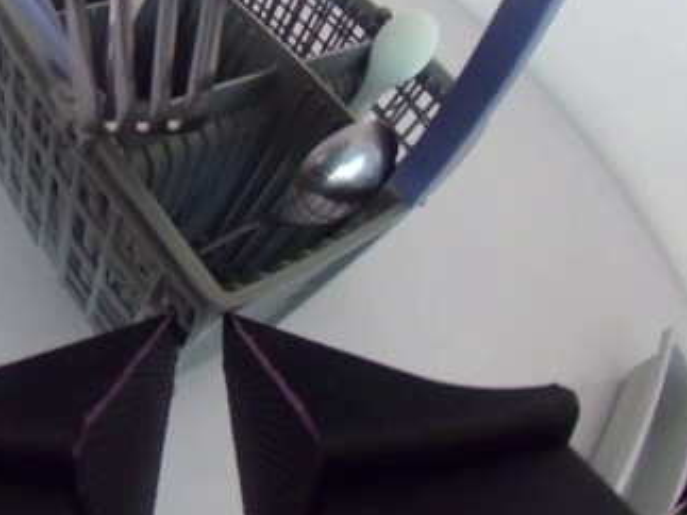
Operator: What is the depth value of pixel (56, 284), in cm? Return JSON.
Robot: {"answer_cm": 18.6}
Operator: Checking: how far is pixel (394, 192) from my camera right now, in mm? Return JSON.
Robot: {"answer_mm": 141}
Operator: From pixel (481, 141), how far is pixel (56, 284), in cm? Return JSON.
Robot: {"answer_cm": 36.8}
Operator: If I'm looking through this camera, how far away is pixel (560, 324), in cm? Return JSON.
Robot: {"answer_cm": 36.0}
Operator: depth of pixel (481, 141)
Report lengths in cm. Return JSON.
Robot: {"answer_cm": 42.4}
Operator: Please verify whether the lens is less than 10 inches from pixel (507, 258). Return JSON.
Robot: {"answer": false}
